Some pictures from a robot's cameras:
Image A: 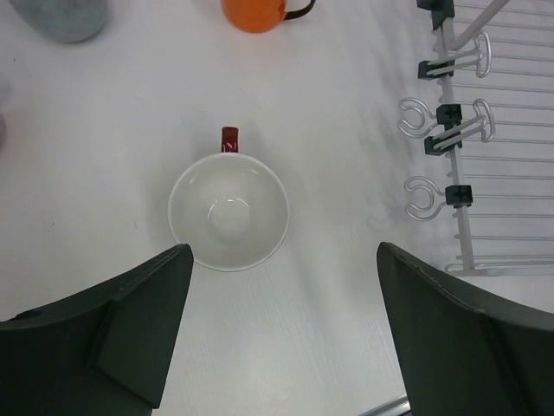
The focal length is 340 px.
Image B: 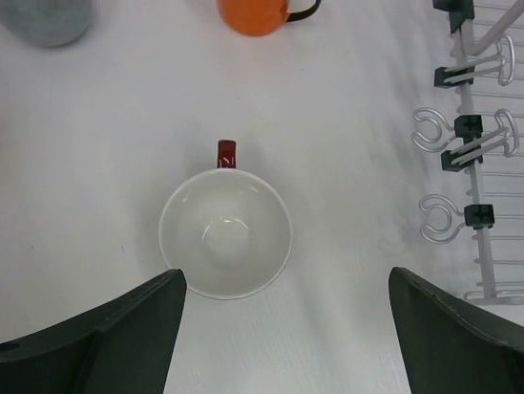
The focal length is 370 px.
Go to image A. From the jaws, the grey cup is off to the left as seen in the photo.
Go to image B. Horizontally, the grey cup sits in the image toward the left.
